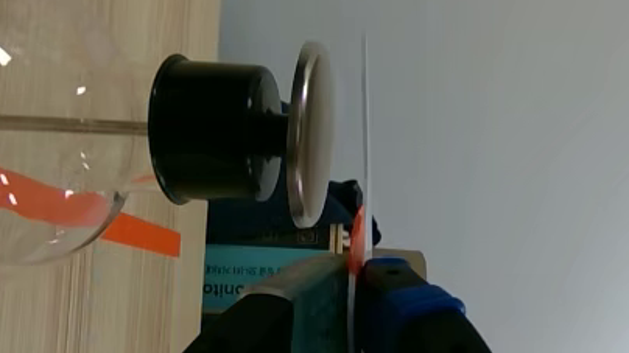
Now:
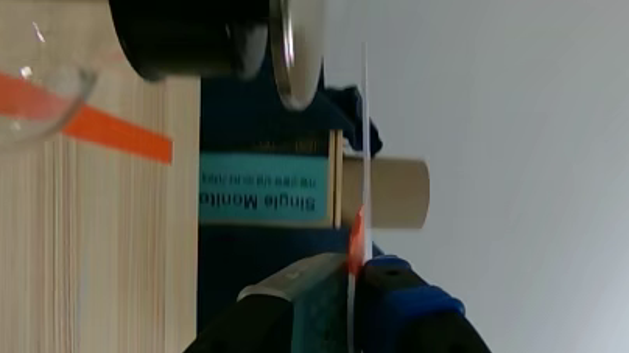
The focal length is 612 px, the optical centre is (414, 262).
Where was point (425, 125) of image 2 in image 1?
[422, 216]
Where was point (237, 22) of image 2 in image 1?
[257, 153]
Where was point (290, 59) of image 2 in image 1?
[302, 187]
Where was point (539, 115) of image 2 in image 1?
[532, 207]
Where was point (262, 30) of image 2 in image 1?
[277, 158]
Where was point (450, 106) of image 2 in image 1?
[446, 198]
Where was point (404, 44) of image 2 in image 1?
[401, 140]
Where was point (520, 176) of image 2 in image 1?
[515, 265]
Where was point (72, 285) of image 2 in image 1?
out of view
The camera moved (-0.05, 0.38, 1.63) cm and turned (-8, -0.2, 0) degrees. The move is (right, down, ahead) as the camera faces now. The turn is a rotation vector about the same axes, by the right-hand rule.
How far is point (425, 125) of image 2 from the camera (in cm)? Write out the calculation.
In image 1: (422, 216)
Lens distortion: small
Corrected for the turn = (422, 216) rotated by (8, 0.2, 0) degrees = (424, 129)
Parallax in y = 129 - 125 = 4 px, too small to triangulate
Depth by eye ≈ 109.9 cm
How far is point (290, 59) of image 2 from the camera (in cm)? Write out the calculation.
In image 1: (302, 187)
Lens distortion: small
Corrected for the turn = (302, 187) rotated by (8, 0.2, 0) degrees = (301, 98)
Parallax in y = 98 - 59 = 39 px
Pixels from centre = 98 - 262 = -164 px
Depth = (focal length * move down - pixels from centre * move ahead) / parallax = (612 * 0.38 - (-164) * 1.63) / 39 = (232.56 - (-267.32)) / 39 = 499.88 / 39 = 12.8 cm
